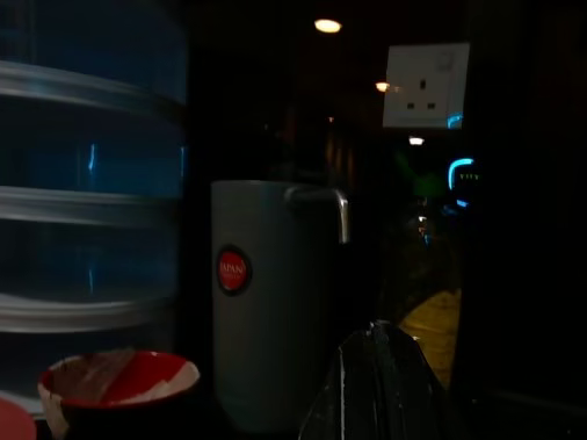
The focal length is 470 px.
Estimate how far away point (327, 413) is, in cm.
7.8
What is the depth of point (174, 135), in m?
0.540
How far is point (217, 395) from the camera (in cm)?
47.7
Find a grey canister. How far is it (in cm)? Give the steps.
Position in the image: (278, 231)
Endpoints: (280, 182), (280, 431)
Size in the image = 431 - 182 = 249 px
Real size ≈ 24.0 cm
Depth = focal length * real size / size in the image = 470 * 24.0 / 249 = 45.3 cm
